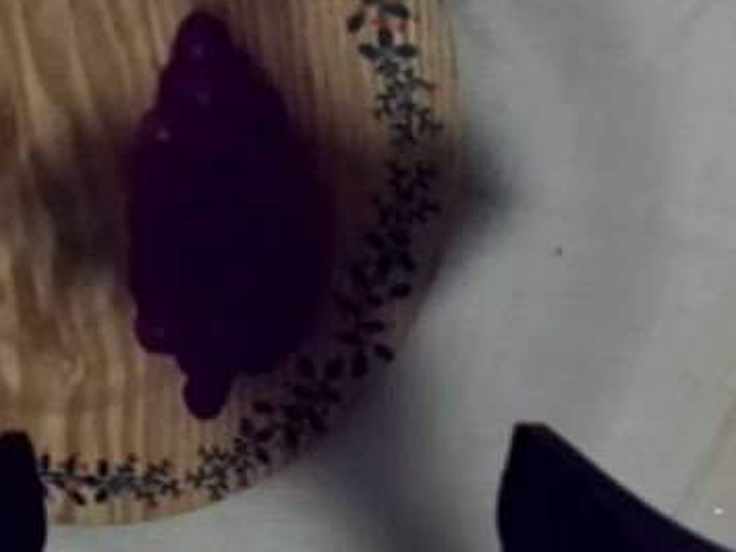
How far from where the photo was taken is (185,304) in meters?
0.236

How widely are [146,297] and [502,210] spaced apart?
0.124 metres

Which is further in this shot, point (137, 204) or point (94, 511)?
point (94, 511)

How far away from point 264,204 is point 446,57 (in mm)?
77

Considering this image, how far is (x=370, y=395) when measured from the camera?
0.965ft

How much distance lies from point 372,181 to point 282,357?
0.065 metres

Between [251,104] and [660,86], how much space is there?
0.474 feet

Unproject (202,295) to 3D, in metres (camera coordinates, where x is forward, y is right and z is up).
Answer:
(0.236, -0.049, -0.006)

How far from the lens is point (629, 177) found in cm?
27.6

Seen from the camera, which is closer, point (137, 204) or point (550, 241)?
point (137, 204)

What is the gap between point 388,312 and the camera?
0.910ft

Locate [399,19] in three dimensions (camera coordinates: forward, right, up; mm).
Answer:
(251, 11, 82)

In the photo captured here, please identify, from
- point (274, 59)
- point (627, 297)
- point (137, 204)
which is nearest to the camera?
point (137, 204)

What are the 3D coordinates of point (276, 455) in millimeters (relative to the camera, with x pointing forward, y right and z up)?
(291, -33, -66)

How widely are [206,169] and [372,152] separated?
0.199ft

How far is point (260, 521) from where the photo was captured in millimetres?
307

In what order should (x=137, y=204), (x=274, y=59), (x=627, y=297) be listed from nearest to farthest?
(x=137, y=204) → (x=274, y=59) → (x=627, y=297)

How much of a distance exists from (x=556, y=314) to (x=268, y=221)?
11.5cm

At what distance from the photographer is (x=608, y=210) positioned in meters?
0.279

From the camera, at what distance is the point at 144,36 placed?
26.1 centimetres

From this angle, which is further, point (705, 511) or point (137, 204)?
point (705, 511)

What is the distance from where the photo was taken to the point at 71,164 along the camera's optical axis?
27.2cm

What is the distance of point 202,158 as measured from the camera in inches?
8.96
